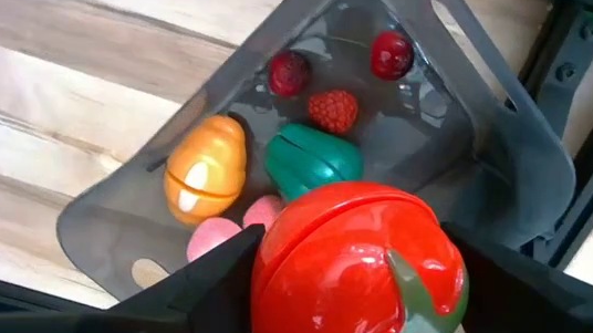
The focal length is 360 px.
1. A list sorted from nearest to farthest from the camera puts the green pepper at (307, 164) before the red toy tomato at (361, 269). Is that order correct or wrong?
wrong
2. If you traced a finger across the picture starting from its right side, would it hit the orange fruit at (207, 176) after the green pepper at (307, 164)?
yes
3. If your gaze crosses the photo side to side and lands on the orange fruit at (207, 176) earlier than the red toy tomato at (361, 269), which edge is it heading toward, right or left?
right
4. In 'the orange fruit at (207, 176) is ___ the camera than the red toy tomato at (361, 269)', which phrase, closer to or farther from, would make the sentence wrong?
closer to
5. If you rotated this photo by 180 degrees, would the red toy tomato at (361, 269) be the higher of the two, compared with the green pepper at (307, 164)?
yes
